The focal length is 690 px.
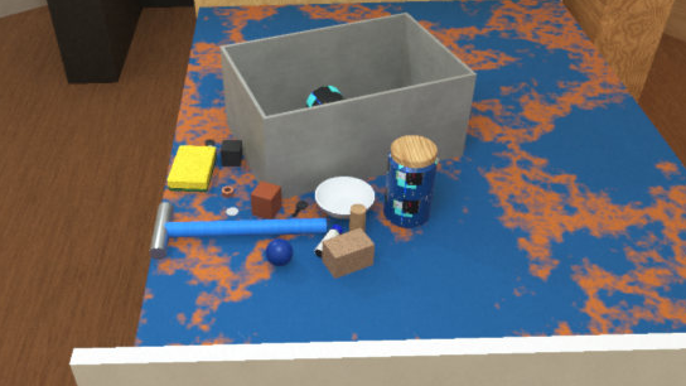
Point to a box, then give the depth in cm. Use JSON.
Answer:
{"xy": [347, 252], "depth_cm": 103.6}

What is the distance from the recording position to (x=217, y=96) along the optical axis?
145.4cm

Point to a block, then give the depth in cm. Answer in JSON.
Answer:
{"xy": [266, 201], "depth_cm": 112.9}

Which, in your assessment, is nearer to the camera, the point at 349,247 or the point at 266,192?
the point at 349,247

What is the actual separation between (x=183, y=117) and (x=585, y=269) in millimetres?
800

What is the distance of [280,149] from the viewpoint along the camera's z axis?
1132mm

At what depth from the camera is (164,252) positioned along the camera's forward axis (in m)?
1.065

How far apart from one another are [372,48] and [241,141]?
33.8 centimetres

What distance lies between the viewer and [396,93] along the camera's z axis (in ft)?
3.804

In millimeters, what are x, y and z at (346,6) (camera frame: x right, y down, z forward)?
(7, -478, 1804)

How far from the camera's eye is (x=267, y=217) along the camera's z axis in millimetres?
1152

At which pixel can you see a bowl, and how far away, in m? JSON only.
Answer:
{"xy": [343, 196], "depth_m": 1.201}

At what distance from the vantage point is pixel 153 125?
8.918 feet

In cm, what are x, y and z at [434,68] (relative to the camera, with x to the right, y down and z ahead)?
(17.0, -23.2, 132.3)

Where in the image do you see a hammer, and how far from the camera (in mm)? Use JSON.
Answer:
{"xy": [225, 228], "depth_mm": 1103}

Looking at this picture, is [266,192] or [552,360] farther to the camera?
[266,192]

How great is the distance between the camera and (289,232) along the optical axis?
1.115 metres

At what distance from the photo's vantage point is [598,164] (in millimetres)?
1300

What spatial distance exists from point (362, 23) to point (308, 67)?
0.133 metres

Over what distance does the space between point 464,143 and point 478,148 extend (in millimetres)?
50
